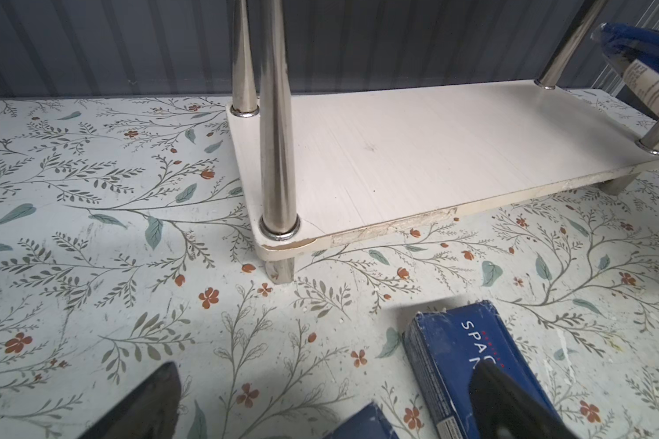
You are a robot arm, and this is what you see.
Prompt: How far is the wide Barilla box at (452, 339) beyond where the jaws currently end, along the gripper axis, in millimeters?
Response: 82mm

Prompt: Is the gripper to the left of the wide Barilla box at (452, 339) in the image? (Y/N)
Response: Y

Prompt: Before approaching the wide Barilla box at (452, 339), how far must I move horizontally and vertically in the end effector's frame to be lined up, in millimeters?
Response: right: 89mm, then down: 79mm

